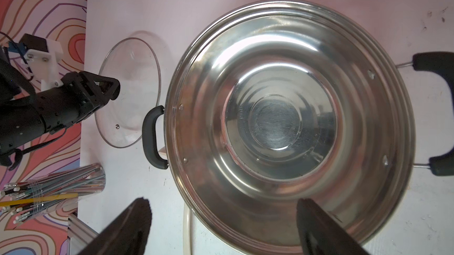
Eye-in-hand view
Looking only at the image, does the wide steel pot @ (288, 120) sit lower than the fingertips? no
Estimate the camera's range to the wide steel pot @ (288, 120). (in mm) 290
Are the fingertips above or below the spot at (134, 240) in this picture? above
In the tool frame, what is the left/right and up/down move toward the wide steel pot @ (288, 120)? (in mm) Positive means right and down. (+100, +58)
